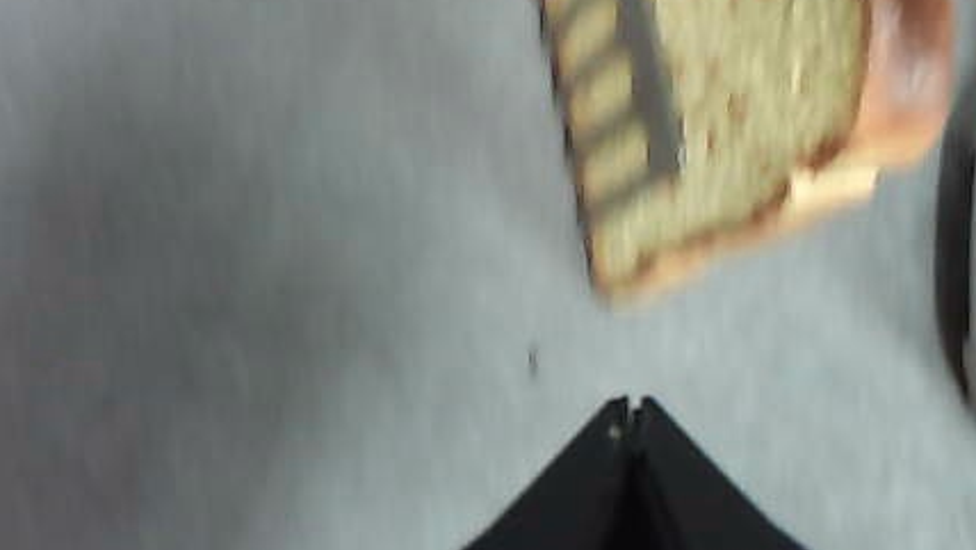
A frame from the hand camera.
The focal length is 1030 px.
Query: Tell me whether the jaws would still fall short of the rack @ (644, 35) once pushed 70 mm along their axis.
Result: yep
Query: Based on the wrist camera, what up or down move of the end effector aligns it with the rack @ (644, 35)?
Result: Around 24 mm up, I think.
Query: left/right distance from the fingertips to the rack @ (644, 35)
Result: Estimate: 4 mm right.
